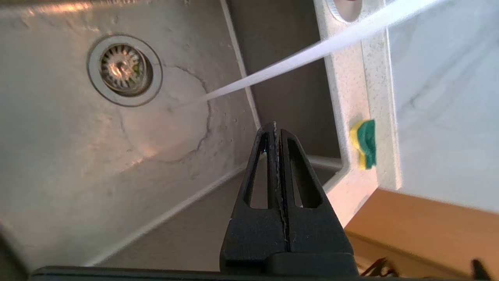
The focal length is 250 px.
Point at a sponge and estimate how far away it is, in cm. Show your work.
Position in the image: (365, 143)
Endpoints: (361, 120), (364, 169)
Span in pixels = √((364 - 361)² + (169 - 120)²) = 49 px
Actual span ≈ 9.9 cm
Distance = focal length × actual span / span in pixels = 250 × 9.9 / 49 = 50.5 cm
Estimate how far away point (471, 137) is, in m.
0.431
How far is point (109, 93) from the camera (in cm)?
38.9
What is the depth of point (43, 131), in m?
0.328
